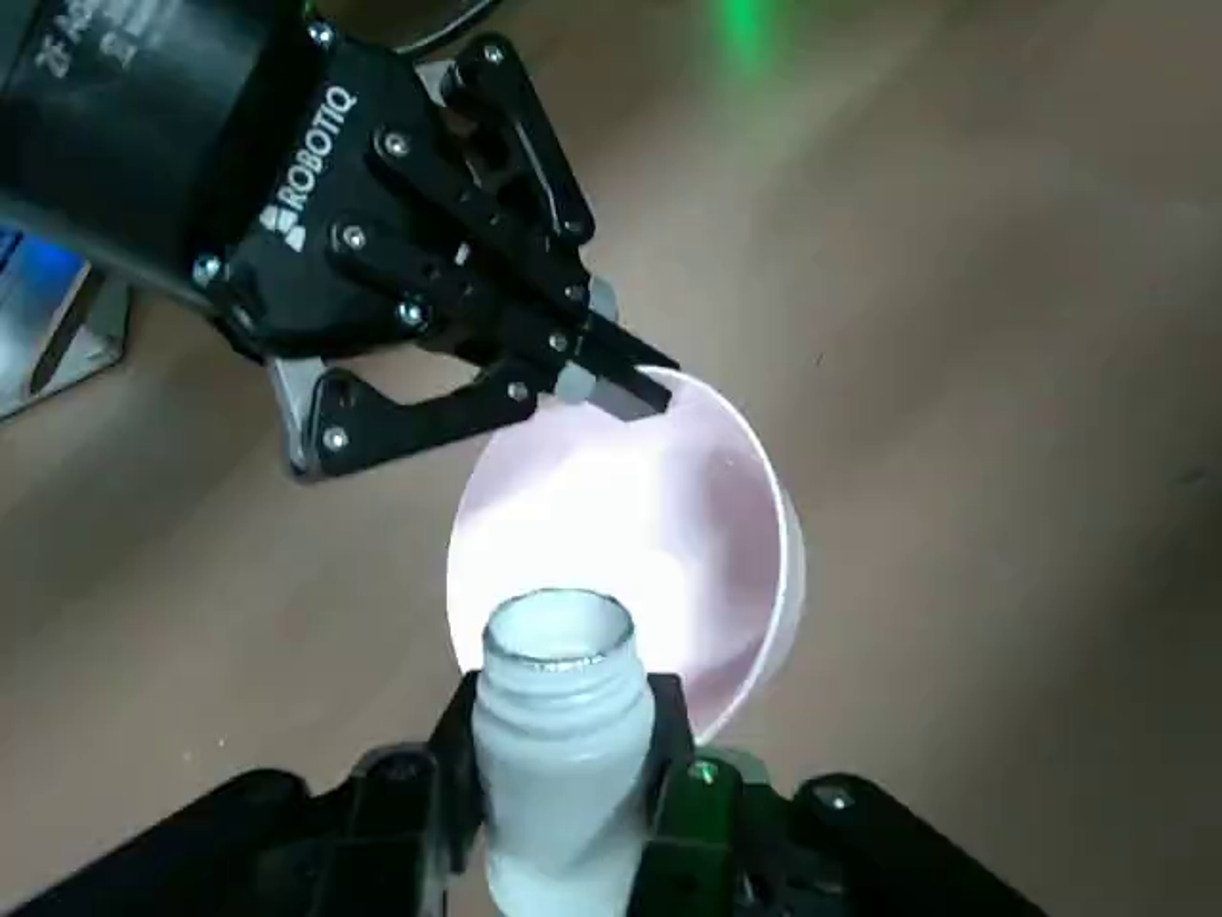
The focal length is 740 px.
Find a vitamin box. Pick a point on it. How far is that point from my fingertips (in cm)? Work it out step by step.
Where the fingertips would meet: at (575, 709), depth ≈ 15.6 cm
Vitamin box: at (564, 753), depth ≈ 11.6 cm
Ahead = object depth − fingertip depth = 11.6 − 15.6 = -4.0 cm
Right of the fingertips ≈ 0.0 cm
Down from the fingertips ≈ -0.6 cm
Total distance = √(ahead² + right² + down²) = √((-4.0)² + 0.0² + (-0.6)²) = 4.0 cm
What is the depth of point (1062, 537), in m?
0.377
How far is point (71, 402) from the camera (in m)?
0.708
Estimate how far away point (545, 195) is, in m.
0.198
